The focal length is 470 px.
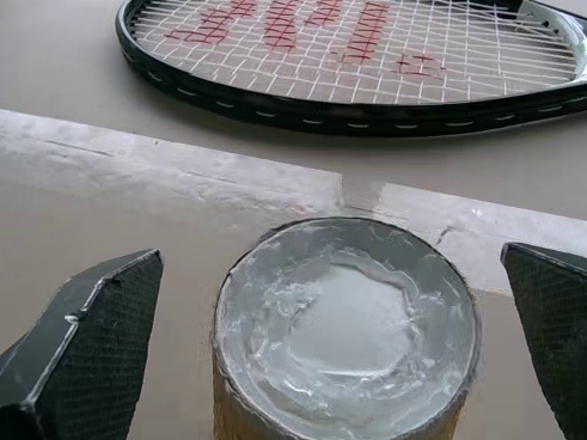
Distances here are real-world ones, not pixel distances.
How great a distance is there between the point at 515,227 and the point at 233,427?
17.4 cm

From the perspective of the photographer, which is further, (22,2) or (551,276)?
(22,2)

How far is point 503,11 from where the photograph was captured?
35.7 cm

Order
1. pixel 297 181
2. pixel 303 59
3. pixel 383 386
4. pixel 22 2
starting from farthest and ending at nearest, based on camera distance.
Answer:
pixel 22 2
pixel 303 59
pixel 297 181
pixel 383 386

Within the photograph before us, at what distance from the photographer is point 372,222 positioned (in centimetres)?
10.2

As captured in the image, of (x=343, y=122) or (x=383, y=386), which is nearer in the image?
(x=383, y=386)

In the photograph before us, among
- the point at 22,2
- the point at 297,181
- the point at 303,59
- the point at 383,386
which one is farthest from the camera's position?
the point at 22,2

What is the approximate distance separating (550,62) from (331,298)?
294mm

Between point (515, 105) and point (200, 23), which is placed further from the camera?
point (200, 23)

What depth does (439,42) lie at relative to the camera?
0.322m

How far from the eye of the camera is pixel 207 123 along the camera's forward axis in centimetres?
26.0

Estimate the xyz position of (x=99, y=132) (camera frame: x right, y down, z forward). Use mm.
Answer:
(-105, -48, 252)

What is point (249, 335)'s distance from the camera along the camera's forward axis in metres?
0.085

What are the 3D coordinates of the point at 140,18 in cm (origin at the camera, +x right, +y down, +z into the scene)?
(-11.1, -14.6, 33.6)

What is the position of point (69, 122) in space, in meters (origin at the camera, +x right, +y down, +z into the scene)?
(-0.124, -0.054, 0.258)

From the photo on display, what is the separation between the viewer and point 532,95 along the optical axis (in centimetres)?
25.6

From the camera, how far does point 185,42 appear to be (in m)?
0.314

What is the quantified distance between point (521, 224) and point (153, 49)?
0.244 meters

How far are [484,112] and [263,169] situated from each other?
123 mm

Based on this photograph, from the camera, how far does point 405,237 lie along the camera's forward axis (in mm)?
101

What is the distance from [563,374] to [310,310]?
0.044m

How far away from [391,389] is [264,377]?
20 mm

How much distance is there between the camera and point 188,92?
10.43 inches
